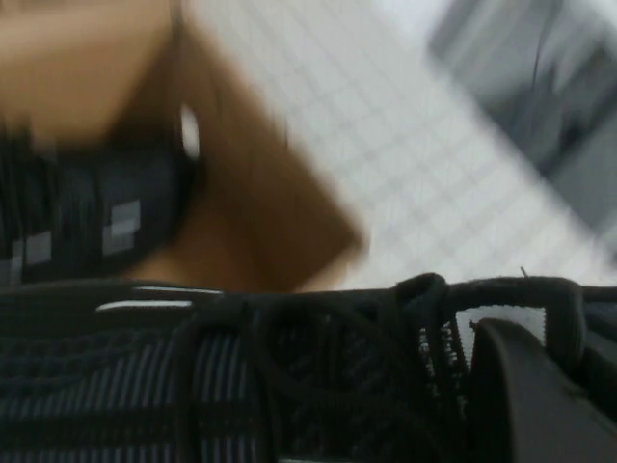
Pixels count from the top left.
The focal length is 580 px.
> What's the z-distance of the spot at pixel (106, 255) from the camera?
(A) 40.5 cm (B) 172.1 cm (C) 83.5 cm (D) 355.1 cm
A
> Depth ordering question: the spot at pixel (415, 50) in front of the spot at pixel (299, 201) relative to the camera?
(A) Yes (B) No
B
> closest to cam between the spot at pixel (152, 87) and the spot at pixel (527, 439)?
(A) the spot at pixel (152, 87) (B) the spot at pixel (527, 439)
B
> For this image, determine the depth of the spot at pixel (613, 368).
(A) 13.6 cm (B) 9.2 cm (C) 20.2 cm
B
> what depth is the spot at pixel (304, 101) at
(A) 65.2 cm (B) 44.5 cm
A
> Roughly how far is the spot at pixel (613, 368) from the spot at pixel (106, 255) in the actual scene?
(A) 36.4 cm (B) 63.8 cm
A
> How much is the distance from the spot at pixel (527, 439) to the spot at pixel (415, 50)?
(A) 37.8 cm (B) 78.6 cm
B
> Straight-line distance, the spot at pixel (304, 101) to the spot at pixel (152, 87)?
(A) 5.8 cm (B) 23.3 cm (C) 11.6 cm (D) 46.6 cm
B
